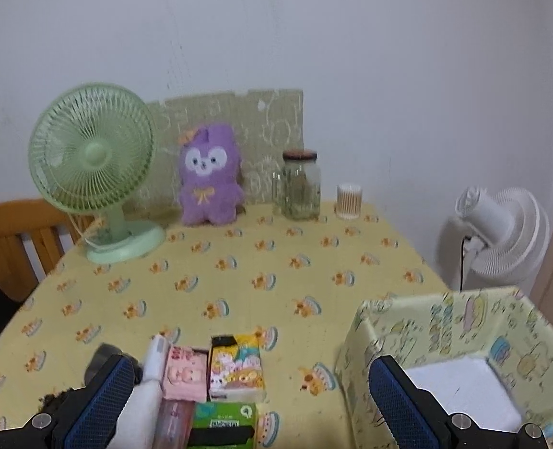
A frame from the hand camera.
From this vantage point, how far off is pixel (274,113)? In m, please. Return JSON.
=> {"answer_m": 0.658}
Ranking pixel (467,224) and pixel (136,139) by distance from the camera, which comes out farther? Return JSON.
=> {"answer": "pixel (467,224)"}
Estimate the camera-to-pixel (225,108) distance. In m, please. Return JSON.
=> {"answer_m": 0.641}
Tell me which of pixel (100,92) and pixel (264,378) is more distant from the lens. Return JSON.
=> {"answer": "pixel (100,92)"}
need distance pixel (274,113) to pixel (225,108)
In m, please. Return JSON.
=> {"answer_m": 0.112}
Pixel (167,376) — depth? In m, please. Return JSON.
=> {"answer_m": 0.231}
